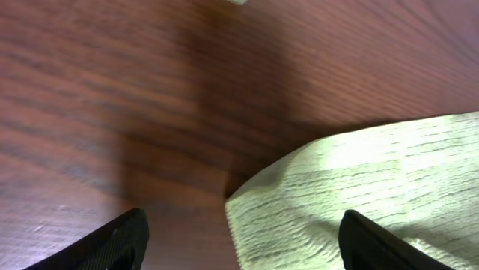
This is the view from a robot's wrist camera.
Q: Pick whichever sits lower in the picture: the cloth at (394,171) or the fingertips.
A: the fingertips
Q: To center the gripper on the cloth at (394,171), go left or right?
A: right
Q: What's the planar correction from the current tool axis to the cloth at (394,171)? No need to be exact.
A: 0.13 meters to the right and 0.04 meters down
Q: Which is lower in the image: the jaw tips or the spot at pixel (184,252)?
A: the spot at pixel (184,252)
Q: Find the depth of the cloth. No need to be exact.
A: 0.20 meters
